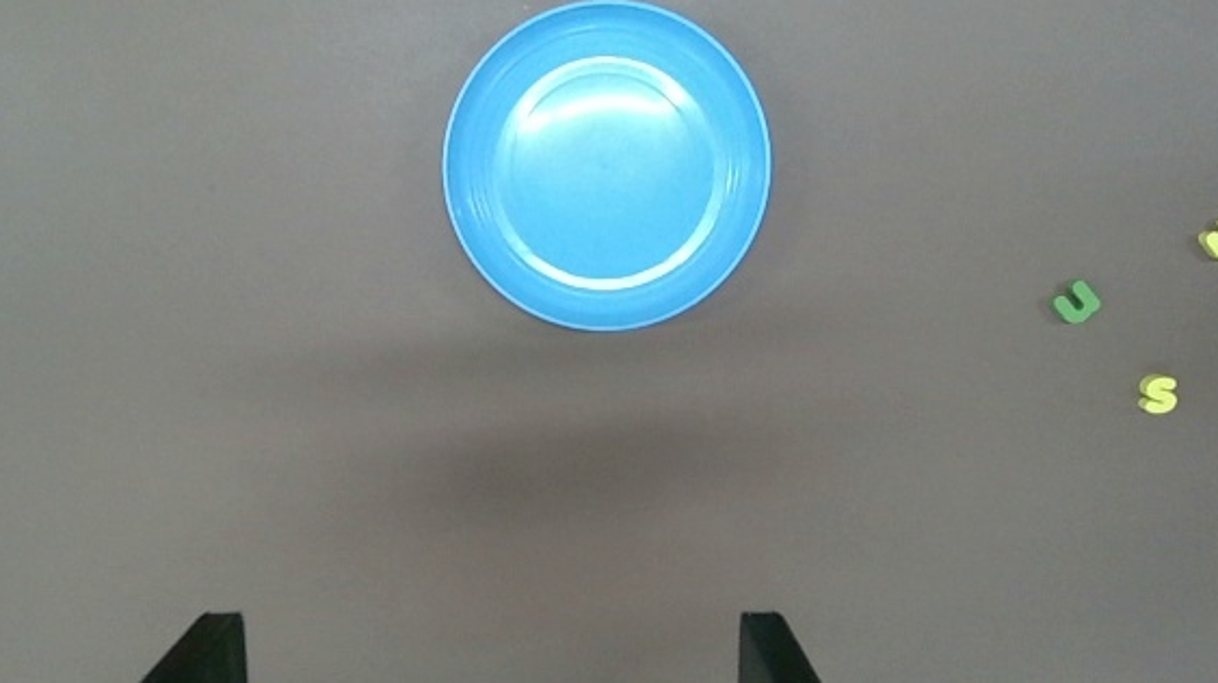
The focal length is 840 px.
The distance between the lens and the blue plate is 51.9 cm.
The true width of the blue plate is 19.7 cm.
